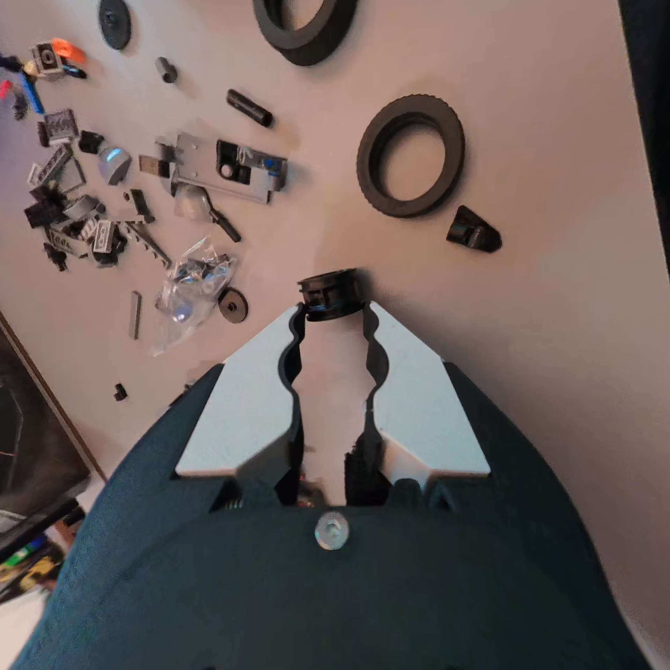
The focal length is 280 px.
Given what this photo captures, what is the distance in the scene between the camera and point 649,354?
11.3cm

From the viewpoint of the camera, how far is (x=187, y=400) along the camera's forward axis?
0.262 ft

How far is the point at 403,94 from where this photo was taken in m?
0.118

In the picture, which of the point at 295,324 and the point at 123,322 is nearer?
the point at 295,324

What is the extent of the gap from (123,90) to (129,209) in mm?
70

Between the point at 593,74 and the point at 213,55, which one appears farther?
the point at 213,55

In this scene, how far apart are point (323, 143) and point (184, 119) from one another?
0.091m

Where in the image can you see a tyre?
[411, 156]

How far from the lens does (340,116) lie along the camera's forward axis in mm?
130

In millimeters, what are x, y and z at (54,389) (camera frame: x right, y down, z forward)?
(-372, 73, 373)

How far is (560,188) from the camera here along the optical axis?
0.108m

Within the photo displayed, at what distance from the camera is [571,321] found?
0.120 meters

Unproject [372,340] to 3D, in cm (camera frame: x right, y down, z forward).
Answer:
(1.4, 0.2, 10.7)

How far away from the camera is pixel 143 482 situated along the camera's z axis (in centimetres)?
6.0

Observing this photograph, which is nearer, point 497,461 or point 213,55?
point 497,461

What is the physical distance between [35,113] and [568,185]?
1.142ft

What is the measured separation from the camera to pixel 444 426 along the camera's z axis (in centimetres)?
7.2

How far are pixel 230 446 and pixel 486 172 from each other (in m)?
0.136
